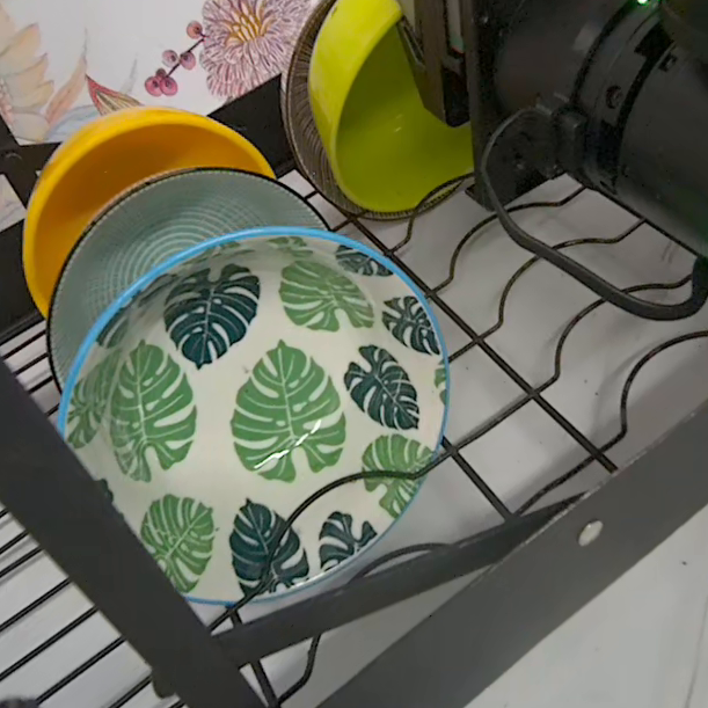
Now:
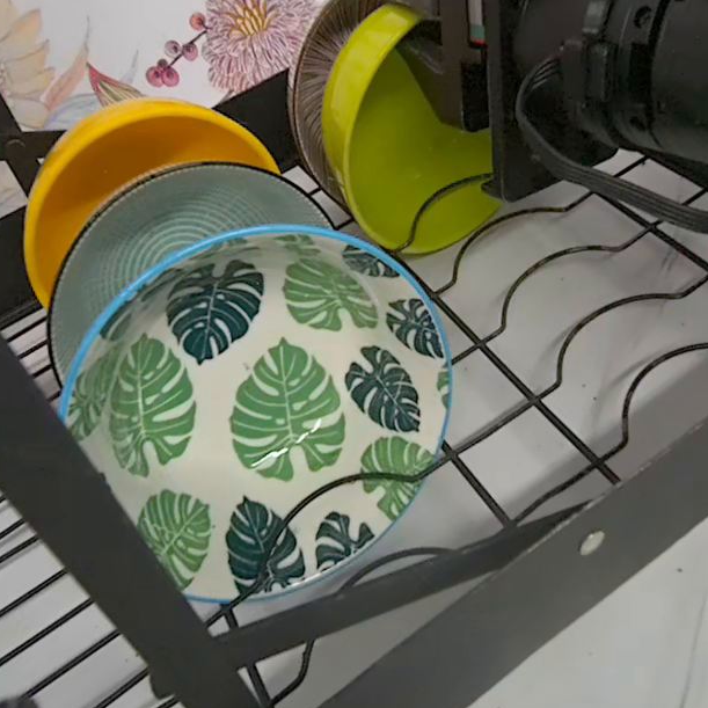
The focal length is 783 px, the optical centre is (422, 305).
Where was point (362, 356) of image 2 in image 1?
[360, 355]
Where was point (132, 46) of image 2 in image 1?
[130, 57]
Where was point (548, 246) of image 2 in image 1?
[545, 239]
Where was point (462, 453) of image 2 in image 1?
[462, 449]
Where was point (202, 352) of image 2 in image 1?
[200, 357]
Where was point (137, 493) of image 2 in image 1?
[139, 498]
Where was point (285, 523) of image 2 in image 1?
[288, 524]
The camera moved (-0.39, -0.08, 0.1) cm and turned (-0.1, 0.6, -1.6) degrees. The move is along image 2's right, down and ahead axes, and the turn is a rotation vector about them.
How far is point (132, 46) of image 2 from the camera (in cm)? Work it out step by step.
Same point in image 1: (130, 57)
Lens distortion: small, but non-square pixels can throw off triangulation
Estimated depth ≈ 50.0 cm
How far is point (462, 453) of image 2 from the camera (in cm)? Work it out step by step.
Same point in image 1: (462, 449)
Lens distortion: small, but non-square pixels can throw off triangulation
Estimated depth ≈ 28.3 cm
